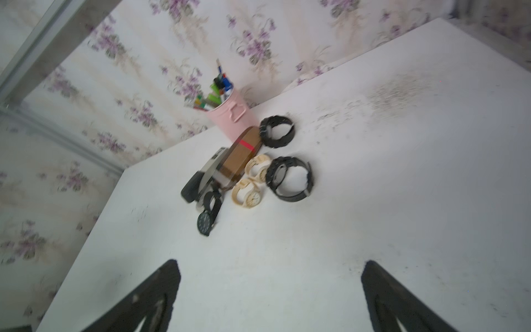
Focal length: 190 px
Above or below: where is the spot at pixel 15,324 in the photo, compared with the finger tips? below
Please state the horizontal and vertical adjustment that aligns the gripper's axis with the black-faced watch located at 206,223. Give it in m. left: 0.126 meters, down: 0.180 meters
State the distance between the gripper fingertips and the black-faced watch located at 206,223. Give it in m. 0.313 meters
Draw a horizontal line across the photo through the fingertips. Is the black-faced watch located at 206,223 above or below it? above
